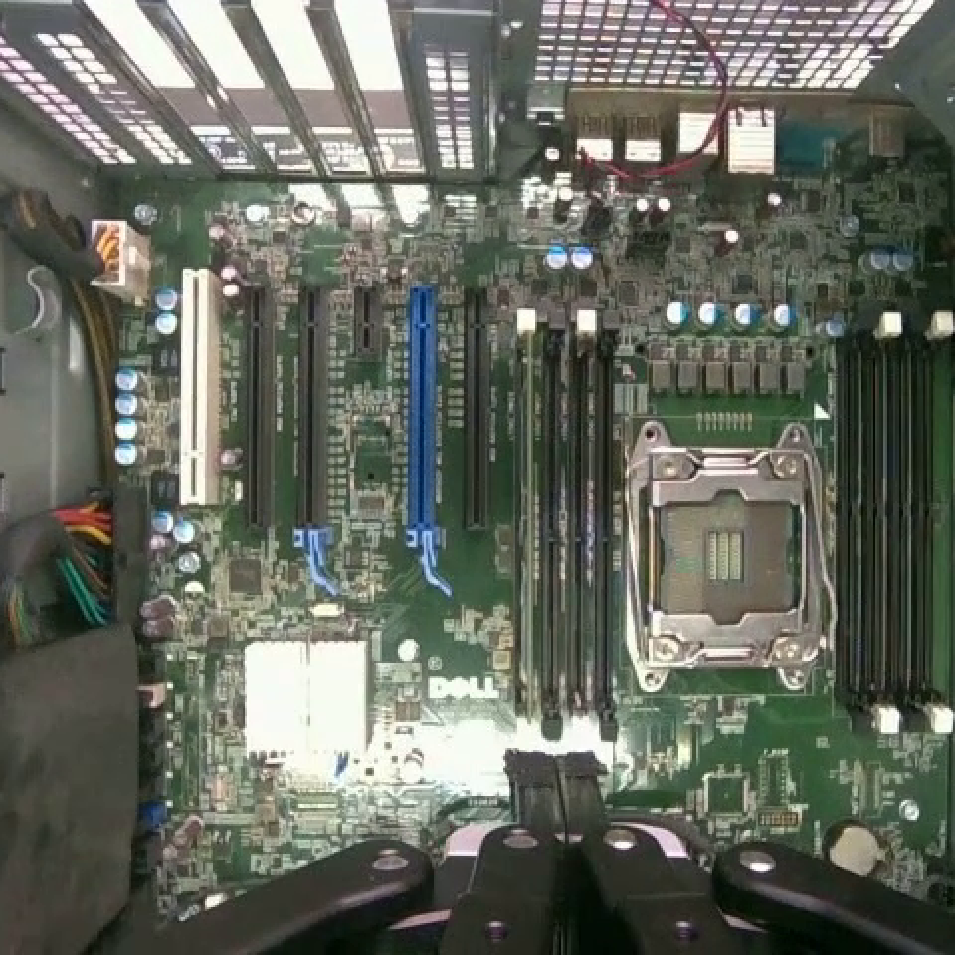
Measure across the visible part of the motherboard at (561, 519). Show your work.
Real size ≈ 30.4 cm
Opposite edges: (152, 534), (948, 506)
Size in the image = √((948 − 152)² + (534 − 506)²) = 796 px
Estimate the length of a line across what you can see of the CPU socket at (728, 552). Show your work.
Real size ≈ 8.2 cm
Opposite edges: (727, 449), (730, 666)
Size in the image = √((730 − 727)² + (666 − 449)²) = 217 px
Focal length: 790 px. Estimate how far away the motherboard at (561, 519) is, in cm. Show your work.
Distance from the camera = focal length × real size ÷ size in the image = 790 × 30.4 ÷ 796 = 30.2 cm
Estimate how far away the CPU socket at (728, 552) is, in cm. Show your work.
Distance from the camera = focal length × real size ÷ size in the image = 790 × 8.2 ÷ 217 = 29.9 cm
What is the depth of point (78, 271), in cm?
24.7
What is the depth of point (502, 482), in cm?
29.9
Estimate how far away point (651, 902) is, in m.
0.084
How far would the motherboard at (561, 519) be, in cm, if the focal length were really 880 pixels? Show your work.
Distance from the camera = focal length × real size ÷ size in the image = 880 × 30.4 ÷ 796 = 33.6 cm
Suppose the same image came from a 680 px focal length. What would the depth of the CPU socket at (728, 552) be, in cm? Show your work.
Distance from the camera = focal length × real size ÷ size in the image = 680 × 8.2 ÷ 217 = 25.7 cm
